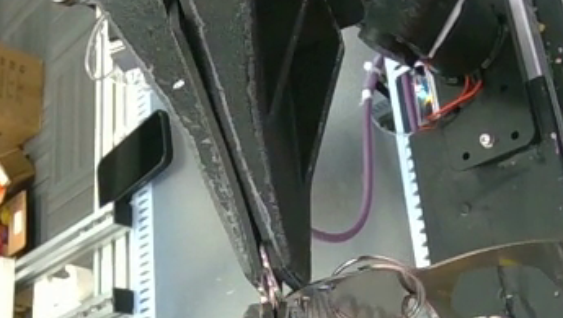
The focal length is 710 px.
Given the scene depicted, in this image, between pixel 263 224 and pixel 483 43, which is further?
pixel 483 43

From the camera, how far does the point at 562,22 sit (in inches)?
20.85

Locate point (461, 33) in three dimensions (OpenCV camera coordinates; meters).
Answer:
(0.124, -0.086, 0.498)

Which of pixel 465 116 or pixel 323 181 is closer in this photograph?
pixel 465 116

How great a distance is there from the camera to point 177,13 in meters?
0.157

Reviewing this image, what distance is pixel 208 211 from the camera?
742mm

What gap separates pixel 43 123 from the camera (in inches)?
115.69

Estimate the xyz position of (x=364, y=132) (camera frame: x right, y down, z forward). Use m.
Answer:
(0.071, -0.021, 0.606)

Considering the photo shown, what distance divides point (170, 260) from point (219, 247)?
83mm

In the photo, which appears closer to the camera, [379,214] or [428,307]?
[428,307]

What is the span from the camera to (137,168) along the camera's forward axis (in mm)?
834

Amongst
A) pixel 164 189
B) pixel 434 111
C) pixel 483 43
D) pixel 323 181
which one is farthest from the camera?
pixel 164 189

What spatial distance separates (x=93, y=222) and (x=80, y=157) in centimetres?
182.9

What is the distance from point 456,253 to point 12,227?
2.521 metres

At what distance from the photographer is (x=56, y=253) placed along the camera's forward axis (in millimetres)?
911

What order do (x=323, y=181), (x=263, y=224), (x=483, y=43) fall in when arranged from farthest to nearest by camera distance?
(x=323, y=181), (x=483, y=43), (x=263, y=224)

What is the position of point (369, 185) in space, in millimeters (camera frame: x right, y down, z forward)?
(73, 22, 582)

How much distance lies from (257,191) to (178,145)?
2.168 feet

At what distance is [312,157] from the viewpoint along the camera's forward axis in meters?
0.185

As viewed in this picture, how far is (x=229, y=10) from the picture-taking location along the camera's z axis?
0.504 feet

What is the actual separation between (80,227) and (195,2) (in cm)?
76.2

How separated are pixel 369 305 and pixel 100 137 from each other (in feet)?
2.709

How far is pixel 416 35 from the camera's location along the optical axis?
1.500ft
